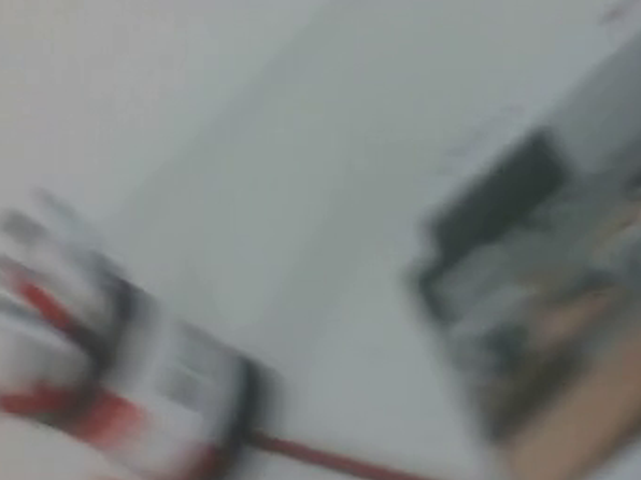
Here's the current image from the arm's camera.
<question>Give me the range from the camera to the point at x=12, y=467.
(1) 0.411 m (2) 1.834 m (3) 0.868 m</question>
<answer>3</answer>
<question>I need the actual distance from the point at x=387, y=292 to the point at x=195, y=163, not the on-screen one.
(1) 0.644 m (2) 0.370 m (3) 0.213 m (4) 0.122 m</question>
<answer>2</answer>
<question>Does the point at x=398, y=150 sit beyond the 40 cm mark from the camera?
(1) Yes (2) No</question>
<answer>1</answer>
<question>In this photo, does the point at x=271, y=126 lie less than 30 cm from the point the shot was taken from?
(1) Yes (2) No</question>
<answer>2</answer>
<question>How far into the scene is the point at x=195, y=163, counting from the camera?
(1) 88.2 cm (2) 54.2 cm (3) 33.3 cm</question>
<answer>1</answer>
